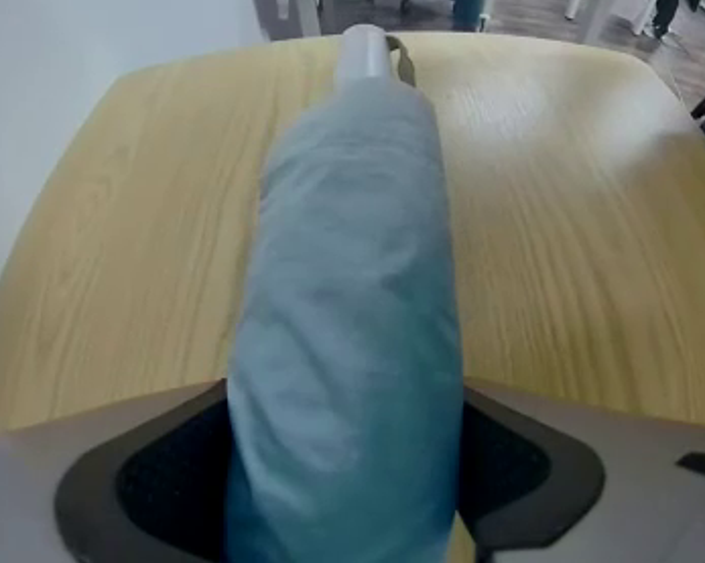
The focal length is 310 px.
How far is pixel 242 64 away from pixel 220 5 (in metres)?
0.426

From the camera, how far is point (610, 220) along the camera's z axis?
161 millimetres

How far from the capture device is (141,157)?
20.0 cm

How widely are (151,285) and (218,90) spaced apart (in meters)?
0.188

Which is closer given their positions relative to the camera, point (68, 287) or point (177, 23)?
point (68, 287)

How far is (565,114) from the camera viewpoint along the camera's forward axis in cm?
19.6

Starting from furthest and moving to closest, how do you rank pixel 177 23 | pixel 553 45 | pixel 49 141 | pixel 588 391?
pixel 177 23, pixel 553 45, pixel 49 141, pixel 588 391

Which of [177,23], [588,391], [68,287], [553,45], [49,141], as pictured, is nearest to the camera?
[588,391]

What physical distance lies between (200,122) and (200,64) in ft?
0.357

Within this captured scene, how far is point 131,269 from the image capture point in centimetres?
16.4

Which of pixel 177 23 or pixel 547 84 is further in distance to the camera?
pixel 177 23

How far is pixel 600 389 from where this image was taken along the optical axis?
129 mm

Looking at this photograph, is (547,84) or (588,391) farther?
(547,84)

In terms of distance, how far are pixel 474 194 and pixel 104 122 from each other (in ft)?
1.093

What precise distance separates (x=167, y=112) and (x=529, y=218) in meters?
0.297

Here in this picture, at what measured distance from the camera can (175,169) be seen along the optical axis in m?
0.193

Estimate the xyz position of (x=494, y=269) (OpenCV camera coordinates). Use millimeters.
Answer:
(74, -5, 155)

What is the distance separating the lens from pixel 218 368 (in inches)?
5.58

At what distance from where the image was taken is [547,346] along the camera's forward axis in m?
0.139

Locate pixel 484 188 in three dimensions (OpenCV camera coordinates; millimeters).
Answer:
(81, -55, 175)

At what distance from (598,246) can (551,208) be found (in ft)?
0.118

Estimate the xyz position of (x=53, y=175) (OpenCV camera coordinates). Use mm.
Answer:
(-272, -85, 197)

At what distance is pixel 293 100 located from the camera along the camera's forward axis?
215 mm
